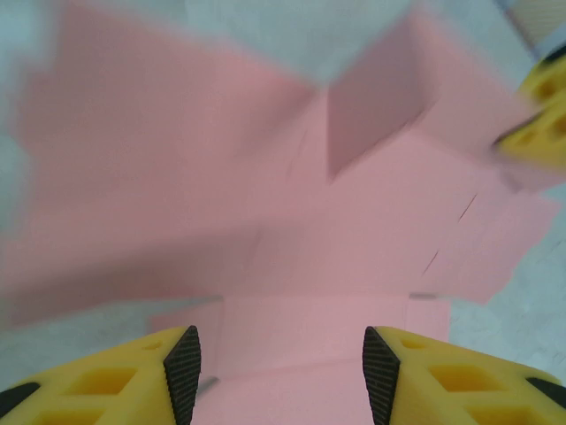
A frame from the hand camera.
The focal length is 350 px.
Prompt: What's the distance from my viewpoint to the point at <169, 282>?
Response: 20.3 cm

Prompt: How far is the point at <164, 158> from me, looking through this camera?
Response: 22.6 cm

Prompt: Estimate the camera's range to the point at <203, 360>.
Response: 18.5 cm

Prompt: How far off is the point at <386, 14> from the point at <164, 158>?
Response: 35.8 cm

Prompt: The point at <110, 272> from the point at <442, 107>, distance?
Response: 19.4 cm

Prompt: How far into the scene is the point at <442, 107>, counting from the camera?
Response: 15.8 cm

Prompt: Is it more than 30 cm from the camera to the point at <386, 14>?
Response: Yes

